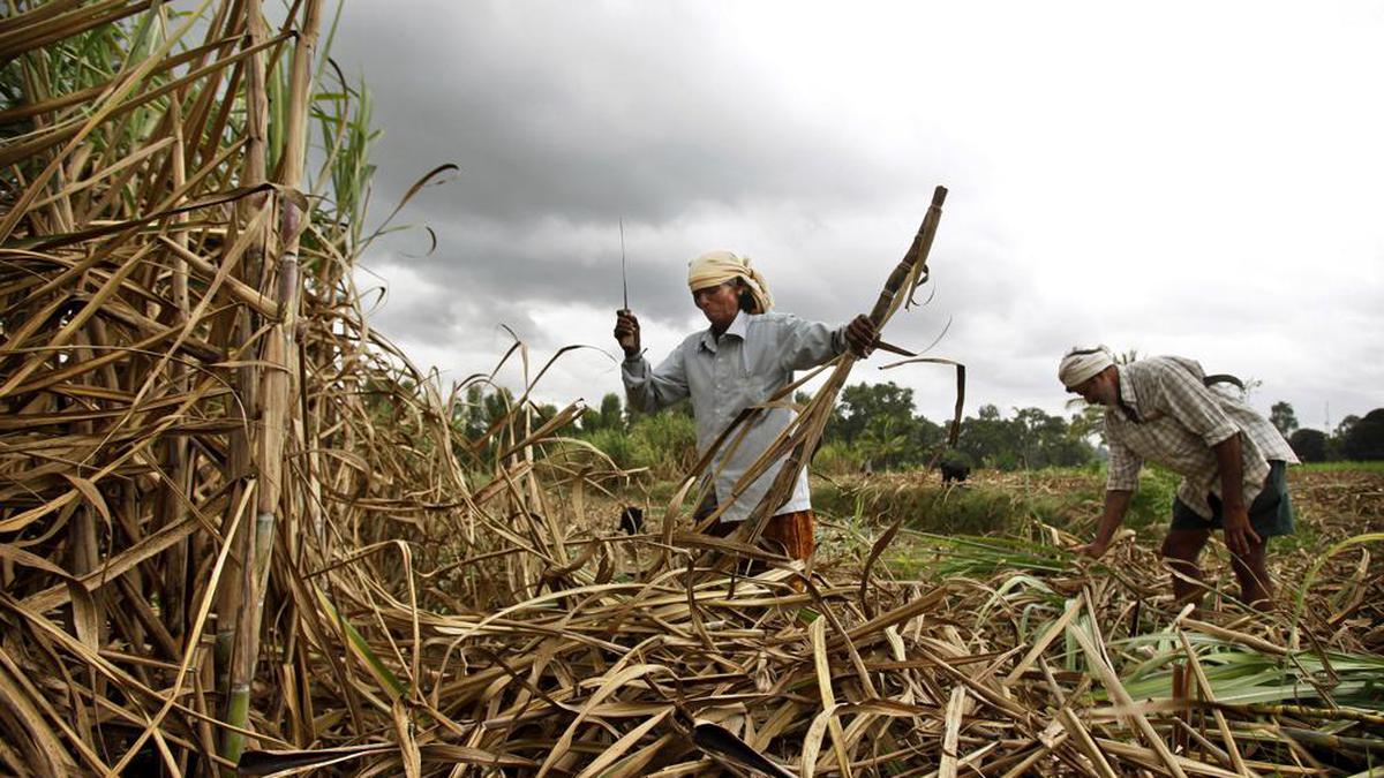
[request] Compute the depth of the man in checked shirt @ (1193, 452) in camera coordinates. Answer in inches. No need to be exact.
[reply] 132 in
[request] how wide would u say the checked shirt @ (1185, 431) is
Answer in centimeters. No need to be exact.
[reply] 44 cm
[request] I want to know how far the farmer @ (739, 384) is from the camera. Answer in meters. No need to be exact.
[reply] 3.12 m
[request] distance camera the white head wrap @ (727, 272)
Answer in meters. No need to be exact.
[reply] 3.10 m
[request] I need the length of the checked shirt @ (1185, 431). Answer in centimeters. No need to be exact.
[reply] 69 cm
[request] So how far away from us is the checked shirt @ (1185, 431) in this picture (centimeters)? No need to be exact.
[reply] 335 cm
